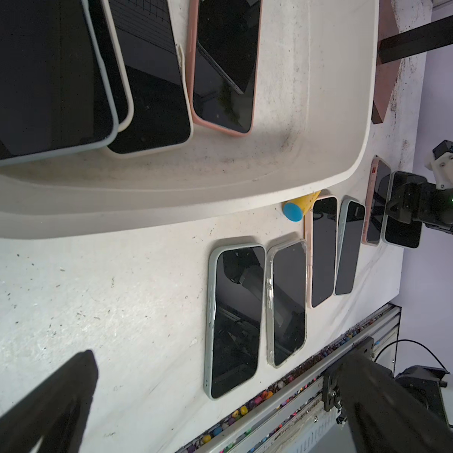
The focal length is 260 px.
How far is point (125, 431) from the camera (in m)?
0.214
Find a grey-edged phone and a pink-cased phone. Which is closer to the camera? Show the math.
Grey-edged phone: pixel (352, 208), depth ≈ 42.7 cm
Pink-cased phone: pixel (198, 120), depth ≈ 21.6 cm
Comparison: 21.6 < 42.7
Answer: pink-cased phone
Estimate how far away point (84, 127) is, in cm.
14.2
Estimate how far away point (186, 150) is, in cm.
22.4
